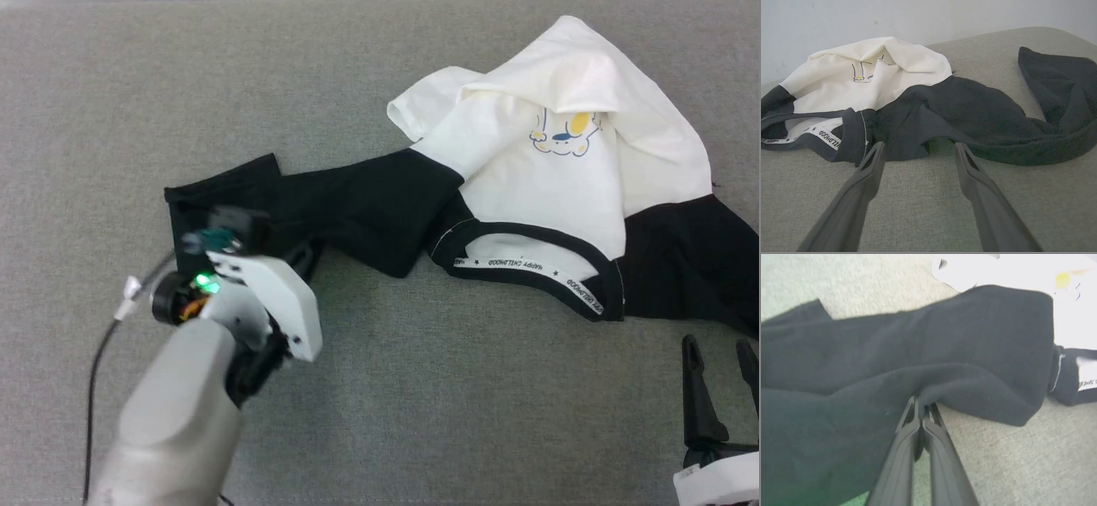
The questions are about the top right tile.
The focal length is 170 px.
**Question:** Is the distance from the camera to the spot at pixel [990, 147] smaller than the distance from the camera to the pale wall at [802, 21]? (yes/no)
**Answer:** yes

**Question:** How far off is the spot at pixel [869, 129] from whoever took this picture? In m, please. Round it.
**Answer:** 0.17 m

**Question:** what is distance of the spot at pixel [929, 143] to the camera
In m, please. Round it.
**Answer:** 0.18 m

